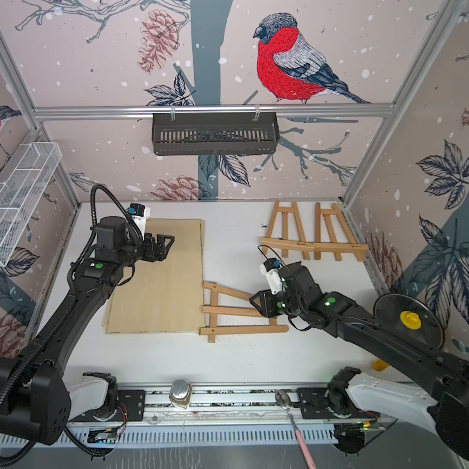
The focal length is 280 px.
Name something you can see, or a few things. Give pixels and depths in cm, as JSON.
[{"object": "black hanging basket", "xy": [256, 133], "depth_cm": 95.3}, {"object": "pink handled spoon", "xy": [282, 397], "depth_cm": 77.5}]
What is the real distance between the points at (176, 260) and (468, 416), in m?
0.786
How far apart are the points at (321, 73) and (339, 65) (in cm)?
5.1
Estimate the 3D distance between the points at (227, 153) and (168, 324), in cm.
66.5
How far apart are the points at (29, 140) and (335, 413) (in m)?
1.188
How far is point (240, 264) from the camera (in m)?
1.023
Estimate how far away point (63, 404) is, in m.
0.435
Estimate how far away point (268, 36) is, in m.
0.813
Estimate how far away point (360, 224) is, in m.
1.171
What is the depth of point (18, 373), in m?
0.394
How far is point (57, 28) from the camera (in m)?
0.787
